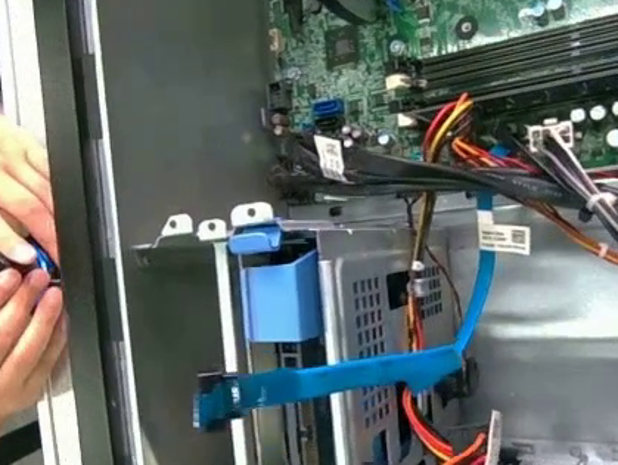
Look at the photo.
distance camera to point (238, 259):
0.215 meters
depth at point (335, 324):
0.201 meters
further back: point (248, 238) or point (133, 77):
Point (133, 77)
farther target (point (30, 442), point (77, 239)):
Point (30, 442)
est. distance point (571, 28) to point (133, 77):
0.199 meters
